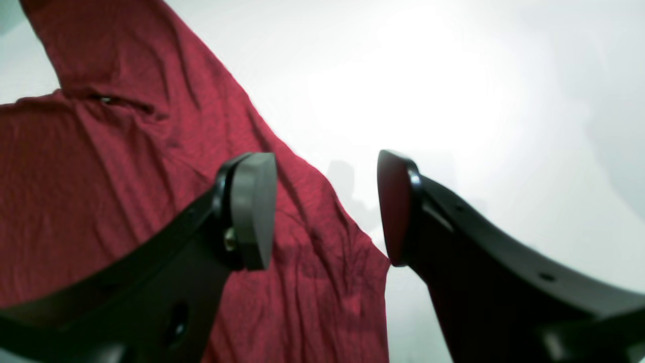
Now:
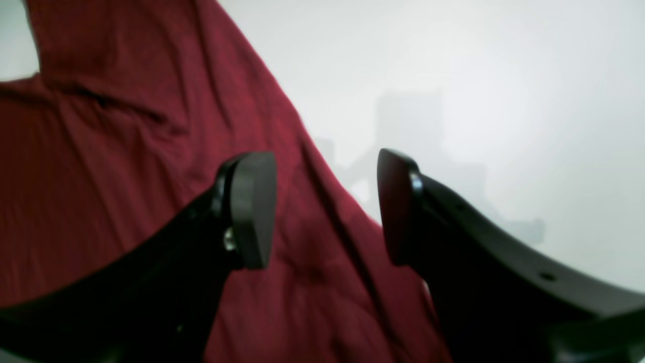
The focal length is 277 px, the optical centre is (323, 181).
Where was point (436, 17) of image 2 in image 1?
[367, 16]
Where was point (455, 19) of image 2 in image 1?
[380, 17]
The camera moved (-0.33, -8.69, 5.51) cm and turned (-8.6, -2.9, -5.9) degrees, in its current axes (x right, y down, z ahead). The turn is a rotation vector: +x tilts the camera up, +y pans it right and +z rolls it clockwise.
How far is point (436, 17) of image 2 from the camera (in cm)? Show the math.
Match in image 1: (367, 16)
Lens distortion: small
With the camera's turn undone = (367, 16) rotated by (8.6, 2.9, 5.9) degrees = (408, -42)
Disparity in y = -42 - 17 = -59 px
Pixels from centre = -42 - 181 = -223 px
Depth = (focal length · move down - pixels from centre · move ahead) / disparity = (277 · (-8.69) - (-223) · 5.51) / (-59) = (-2407.13 - (-1228.73)) / (-59) = -1178.4 / (-59) = 20.0 cm
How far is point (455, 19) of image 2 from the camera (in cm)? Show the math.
Match in image 1: (380, 17)
Lens distortion: small
With the camera's turn undone = (380, 17) rotated by (8.6, 2.9, 5.9) degrees = (423, -39)
Disparity in y = -39 - 19 = -58 px
Pixels from centre = -39 - 181 = -220 px
Depth = (focal length · move down - pixels from centre · move ahead) / disparity = (277 · (-8.69) - (-220) · 5.51) / (-58) = (-2407.13 - (-1212.2)) / (-58) = -1194.93 / (-58) = 20.6 cm
